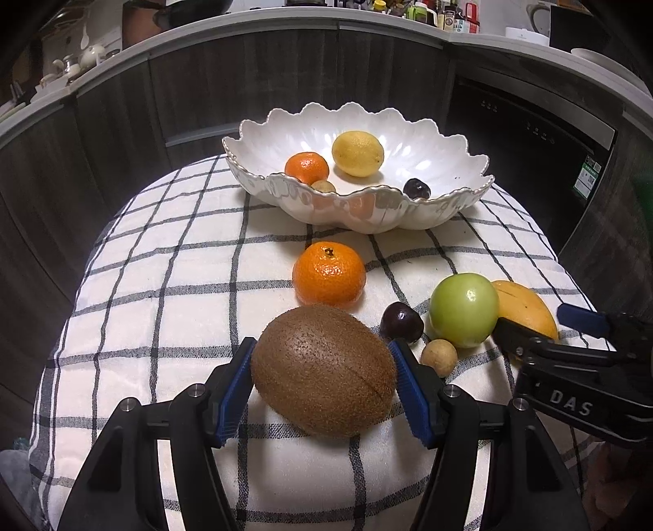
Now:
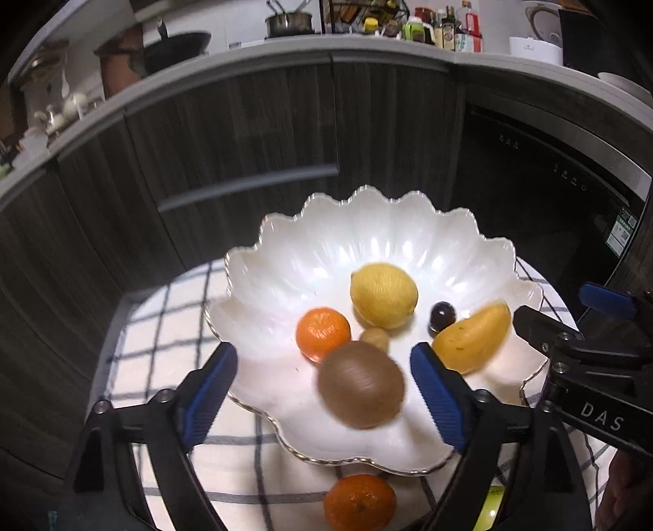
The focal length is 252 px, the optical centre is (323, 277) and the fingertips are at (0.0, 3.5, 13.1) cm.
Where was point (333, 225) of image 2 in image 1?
[323, 122]
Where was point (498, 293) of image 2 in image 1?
[456, 167]
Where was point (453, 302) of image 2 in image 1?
[423, 179]
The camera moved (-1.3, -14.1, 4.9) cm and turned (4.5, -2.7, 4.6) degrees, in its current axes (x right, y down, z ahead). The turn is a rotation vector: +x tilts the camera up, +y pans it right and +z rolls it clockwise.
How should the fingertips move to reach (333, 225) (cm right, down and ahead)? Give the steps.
Same point in image 1: (323, 122)
Lens distortion: too large to triangulate
Depth by eye ~ 28.9 cm
Right of the camera = (x - centre x) * depth / focal length = (333 - 323) * 28.9 / 252 = 1.1 cm
Down from the camera = (y - centre y) * depth / focal length = (225 - 277) * 28.9 / 252 = -6.0 cm
Offset = (right, down, depth) - fingertips = (1.1, -6.0, 28.9) - (0.0, 3.5, 13.1) = (1.1, -9.5, 15.8) cm
Between the fingers? no
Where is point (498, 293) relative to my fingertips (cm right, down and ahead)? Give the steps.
Same point in image 1: (456, 167)
Lens distortion: too large to triangulate
Depth by eye ~ 20.6 cm
Right of the camera ~ 17.5 cm
Down from the camera ~ 1.5 cm
Offset = (right, down, depth) - fingertips = (17.5, 1.5, 20.6) - (0.0, 3.5, 13.1) = (17.5, -2.0, 7.5) cm
Between the fingers? no
